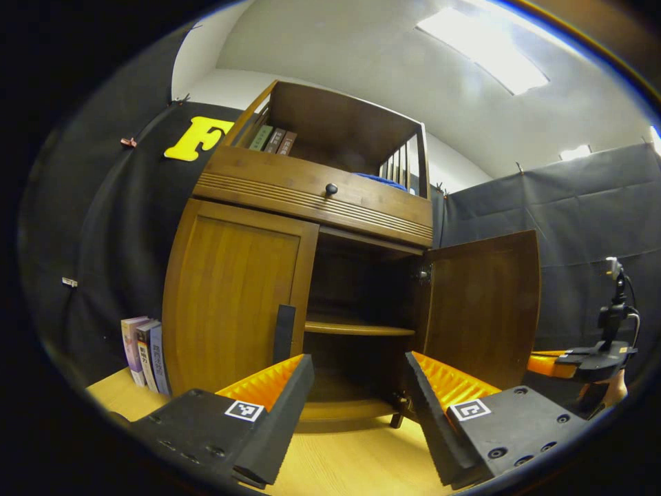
Q1. What distance is there between point 516,378 and point 531,227, in mm? Roughly is fine.
A1. approximately 979mm

Q2. Which is farther from the spot the photo was taken from, point 516,378 or point 474,289?
A2. point 474,289

Q3. Quick one: depth of the round knob seen at 332,189, in mm? Roughly is fine.
A3. approximately 447mm

Q4. Would you say the inner shelf seen at 359,328 sits under 830mm away from the camera? Yes or no?
A4. yes

Q5. I'd like the distance from the camera to point 297,344. Answer in mm. Roughly is fine.
A5. approximately 387mm

Q6. how far away is point 244,222 from the camera in this shot
Answer in mm. Roughly is fine.
A6. approximately 397mm

Q7. Going by depth from the camera, is point 531,227 the nearer one relative to point 520,148? Yes or no?
A7. yes

Q8. Is point 218,293 at less than 170mm from the camera? Yes or no?
A8. no

